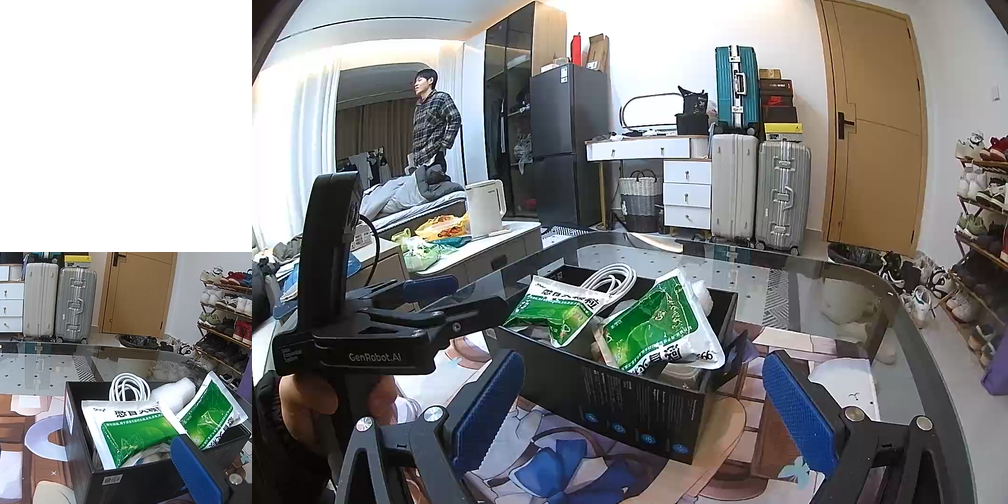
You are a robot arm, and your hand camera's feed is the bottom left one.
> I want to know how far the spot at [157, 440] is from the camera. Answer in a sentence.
The distance from the camera to the spot at [157, 440] is 15.1 cm.
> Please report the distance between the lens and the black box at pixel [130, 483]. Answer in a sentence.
As far as I can tell, the black box at pixel [130, 483] is 13.6 cm from the camera.
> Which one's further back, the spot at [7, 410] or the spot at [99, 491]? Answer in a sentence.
Depth comparison of the spot at [7, 410] and the spot at [99, 491]: the farther is the spot at [7, 410].
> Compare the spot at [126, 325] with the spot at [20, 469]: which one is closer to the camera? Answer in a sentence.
The spot at [126, 325] and the spot at [20, 469] differ in depth, and the closer of them is the spot at [20, 469].
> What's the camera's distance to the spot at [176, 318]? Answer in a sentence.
Seen from the camera, the spot at [176, 318] lies at a depth of 257.0 cm.
